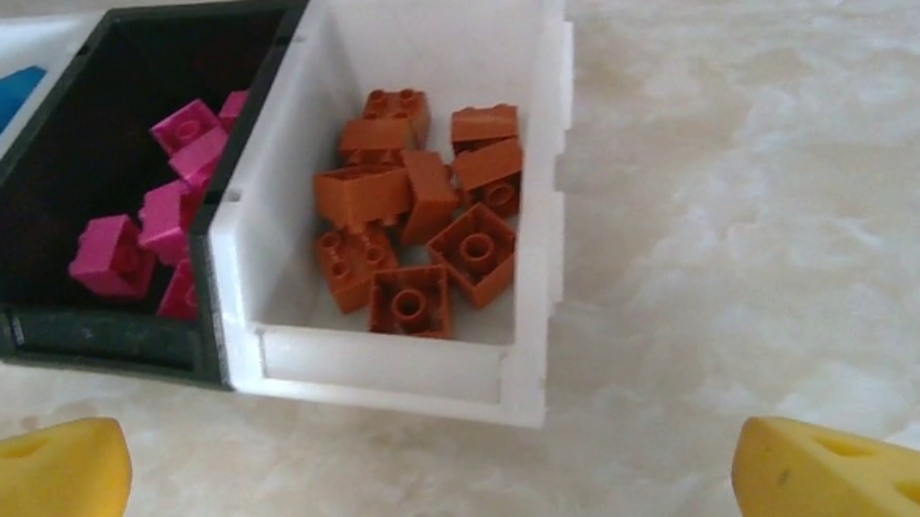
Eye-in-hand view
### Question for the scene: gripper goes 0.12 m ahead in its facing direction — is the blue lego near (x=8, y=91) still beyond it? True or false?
true

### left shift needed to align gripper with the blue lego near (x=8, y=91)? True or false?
true

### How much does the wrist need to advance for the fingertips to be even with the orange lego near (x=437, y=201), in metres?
0.174 m

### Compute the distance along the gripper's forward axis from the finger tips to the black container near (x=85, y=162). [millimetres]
219 mm

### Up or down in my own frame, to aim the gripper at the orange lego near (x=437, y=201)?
down

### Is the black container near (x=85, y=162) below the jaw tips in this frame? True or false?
false

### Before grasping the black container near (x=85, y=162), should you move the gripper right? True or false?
false

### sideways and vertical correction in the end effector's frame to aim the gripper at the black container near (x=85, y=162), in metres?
0.171 m to the left, 0.036 m down

